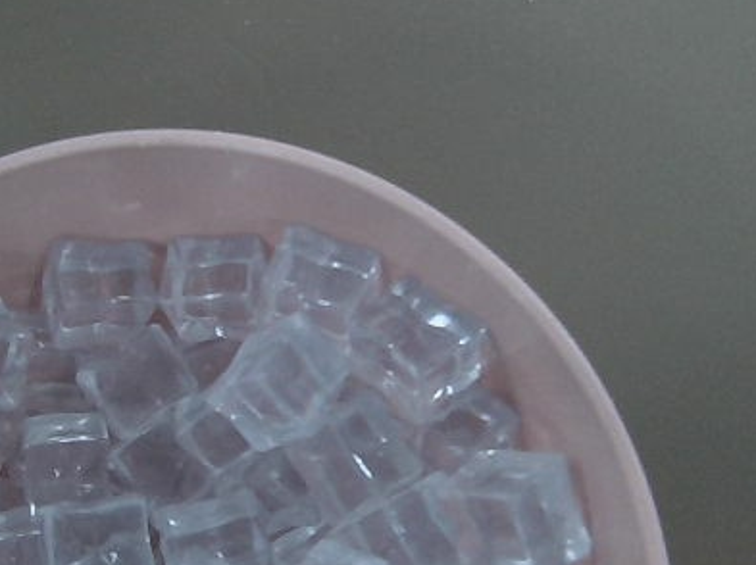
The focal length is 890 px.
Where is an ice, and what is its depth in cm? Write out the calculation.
Location: (212, 271)
Edge pixels: (212, 237), (212, 337)
Apparent size = 337 − 237 = 100 px
Physical size ≈ 2.4 cm
Depth = focal length × physical size ÷ apparent size = 890 × 2.4 ÷ 100 = 21.4 cm
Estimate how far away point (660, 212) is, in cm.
27.2
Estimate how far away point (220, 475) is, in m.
0.208
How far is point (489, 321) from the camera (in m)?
0.196
